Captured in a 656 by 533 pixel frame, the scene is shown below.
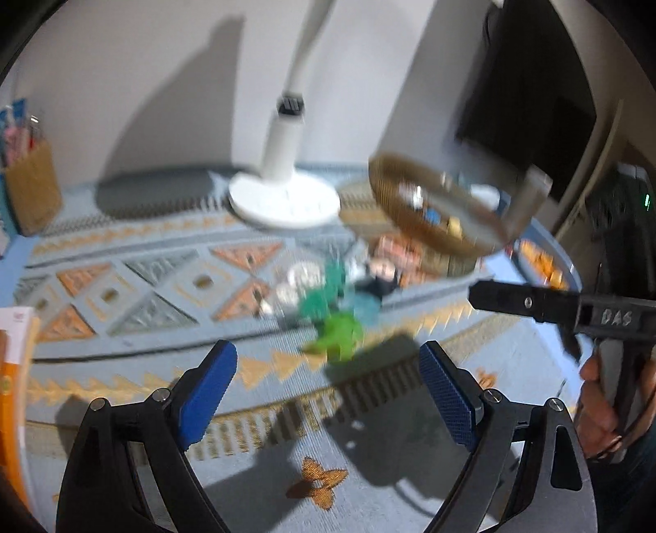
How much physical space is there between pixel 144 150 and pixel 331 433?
0.435 metres

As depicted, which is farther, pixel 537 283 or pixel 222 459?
pixel 537 283

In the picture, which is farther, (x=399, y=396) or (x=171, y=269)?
(x=171, y=269)

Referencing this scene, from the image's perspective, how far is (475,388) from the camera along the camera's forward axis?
7.1cm

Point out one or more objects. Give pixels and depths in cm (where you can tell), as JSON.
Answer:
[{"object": "patterned mat", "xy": [123, 287], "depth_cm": 18.3}, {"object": "amber glass bowl", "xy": [394, 205]}, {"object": "dark-haired doll", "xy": [381, 275], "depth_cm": 23.5}, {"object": "tall flask", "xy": [525, 201], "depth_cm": 40.9}]

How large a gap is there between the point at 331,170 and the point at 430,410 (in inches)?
16.38

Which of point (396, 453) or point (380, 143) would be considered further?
point (380, 143)

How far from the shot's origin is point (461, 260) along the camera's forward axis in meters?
0.367

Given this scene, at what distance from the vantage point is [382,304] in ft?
0.847

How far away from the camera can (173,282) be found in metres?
0.207

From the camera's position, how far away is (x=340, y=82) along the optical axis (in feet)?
1.059

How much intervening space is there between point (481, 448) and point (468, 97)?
2.067 ft

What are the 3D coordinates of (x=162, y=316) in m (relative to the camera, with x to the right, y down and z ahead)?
(-0.138, 0.036, 0.180)

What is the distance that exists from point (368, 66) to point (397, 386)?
455 mm

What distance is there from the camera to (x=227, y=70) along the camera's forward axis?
0.819ft

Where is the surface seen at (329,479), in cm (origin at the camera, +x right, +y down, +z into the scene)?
(0.3, 13.9, 12.9)

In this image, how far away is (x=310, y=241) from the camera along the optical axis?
29.7 cm

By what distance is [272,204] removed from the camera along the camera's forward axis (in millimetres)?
305
